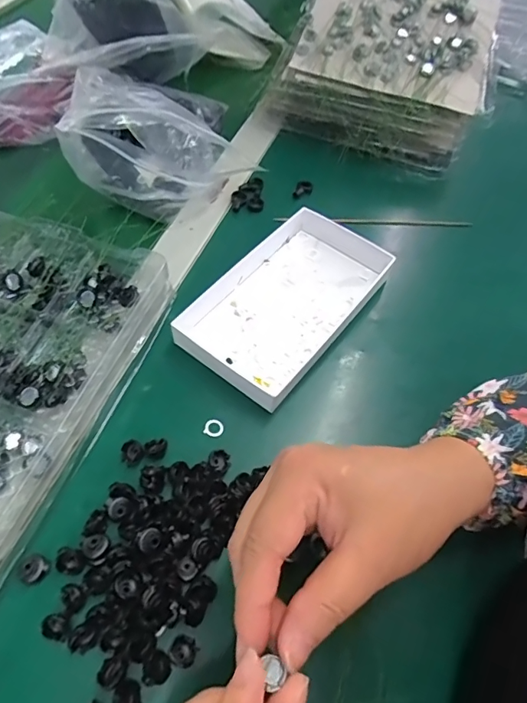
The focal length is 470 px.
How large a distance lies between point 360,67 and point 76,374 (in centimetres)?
41.3

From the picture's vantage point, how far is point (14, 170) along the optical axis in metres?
0.522

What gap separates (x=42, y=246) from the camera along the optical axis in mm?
393

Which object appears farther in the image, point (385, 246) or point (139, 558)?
point (385, 246)

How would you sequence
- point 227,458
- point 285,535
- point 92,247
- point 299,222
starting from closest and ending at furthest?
1. point 285,535
2. point 227,458
3. point 92,247
4. point 299,222

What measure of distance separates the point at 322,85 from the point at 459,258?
22.2 centimetres

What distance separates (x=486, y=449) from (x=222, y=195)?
1.161 feet

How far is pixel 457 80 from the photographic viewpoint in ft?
1.570

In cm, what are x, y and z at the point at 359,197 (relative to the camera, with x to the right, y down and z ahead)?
(11.0, -17.5, 53.8)

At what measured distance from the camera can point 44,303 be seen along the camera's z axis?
1.189 ft

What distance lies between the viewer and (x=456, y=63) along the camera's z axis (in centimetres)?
49.2

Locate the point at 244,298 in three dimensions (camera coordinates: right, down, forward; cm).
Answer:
(-1.6, -4.5, 39.9)

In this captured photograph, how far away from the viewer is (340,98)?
0.476 m

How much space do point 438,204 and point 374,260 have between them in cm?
17.4

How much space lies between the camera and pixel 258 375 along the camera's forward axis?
362mm

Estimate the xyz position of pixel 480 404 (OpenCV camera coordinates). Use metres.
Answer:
(0.119, 0.029, 0.258)

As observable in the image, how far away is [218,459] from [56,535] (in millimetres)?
110

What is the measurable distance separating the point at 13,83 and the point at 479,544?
0.656m

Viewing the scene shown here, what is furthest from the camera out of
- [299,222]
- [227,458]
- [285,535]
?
[299,222]

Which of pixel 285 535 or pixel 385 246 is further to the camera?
pixel 385 246

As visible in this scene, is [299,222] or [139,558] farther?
[299,222]

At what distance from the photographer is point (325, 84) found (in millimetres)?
475

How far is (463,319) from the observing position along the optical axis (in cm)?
43.5
